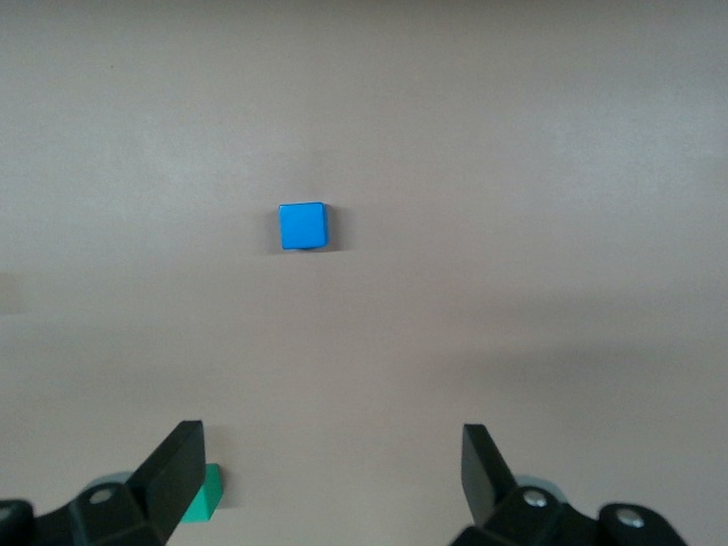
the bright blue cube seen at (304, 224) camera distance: 19.0 in
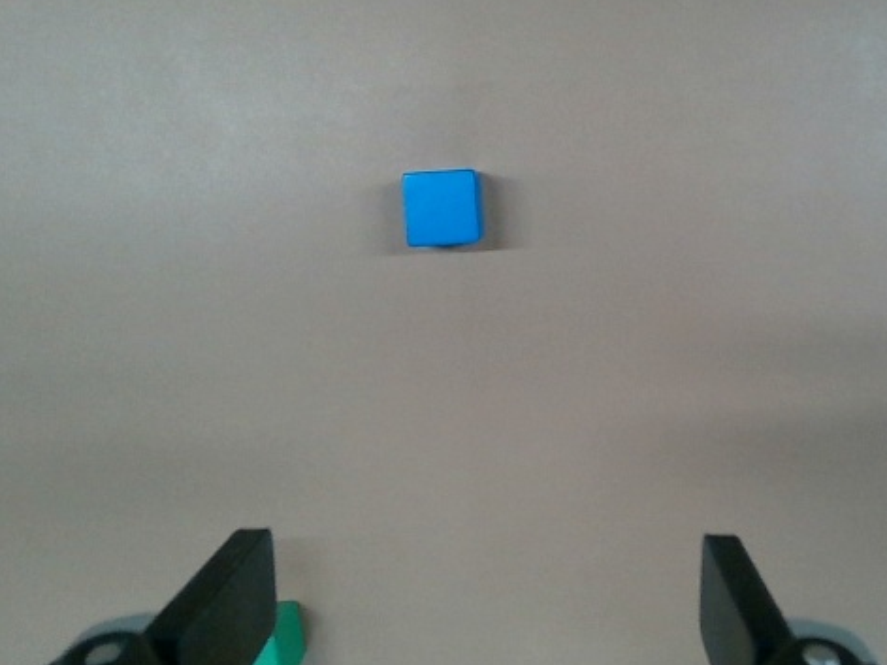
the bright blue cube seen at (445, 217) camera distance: 19.1 in
